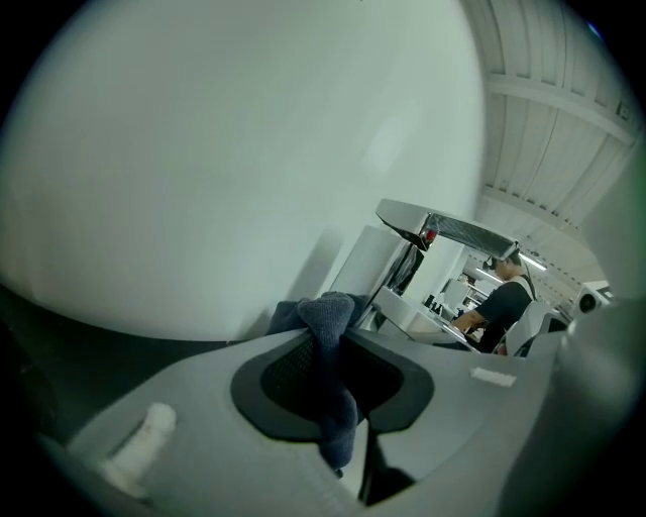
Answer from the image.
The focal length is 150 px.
Query: What's the straight distance from the cloth at (328, 328) over to the point at (347, 309)? Reply in plain English.
Result: Roughly 1.8 cm.
Query: which is deeper the cloth at (328, 328) or the point at (355, 126)
Reply in plain English.
Result: Looks like the point at (355, 126).
Query: Range to the point at (318, 264)? Reply in plain English.
Result: The camera is 16.5 cm from the point at (318, 264).
Query: Find the distance between the point at (315, 144) and the camera. Reply in plain English.
Result: Estimated at 11.3 cm.
Query: distance camera the point at (214, 195)
Reply in plain English.
Result: It's roughly 9.2 cm from the lens.
Query: I want to know how far the point at (250, 209) is from the camera. Reply in plain English.
Result: It's 11.1 cm away.
